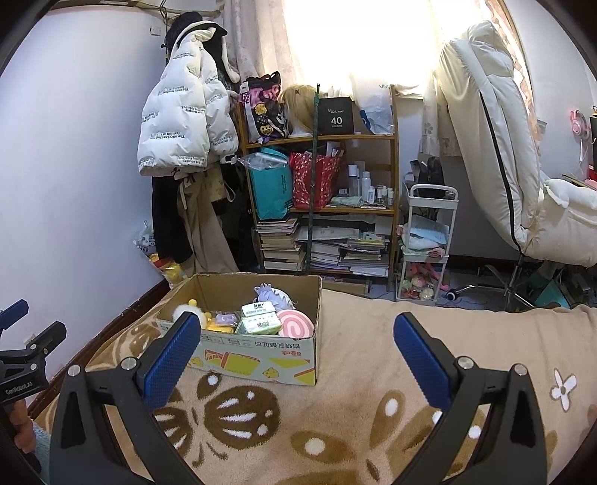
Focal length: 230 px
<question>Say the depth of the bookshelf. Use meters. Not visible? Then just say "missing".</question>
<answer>approximately 1.020 m</answer>
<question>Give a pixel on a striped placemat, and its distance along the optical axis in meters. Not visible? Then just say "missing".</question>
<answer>missing</answer>
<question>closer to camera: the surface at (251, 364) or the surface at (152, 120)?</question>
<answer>the surface at (251, 364)</answer>
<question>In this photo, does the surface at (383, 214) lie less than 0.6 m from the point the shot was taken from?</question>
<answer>no</answer>
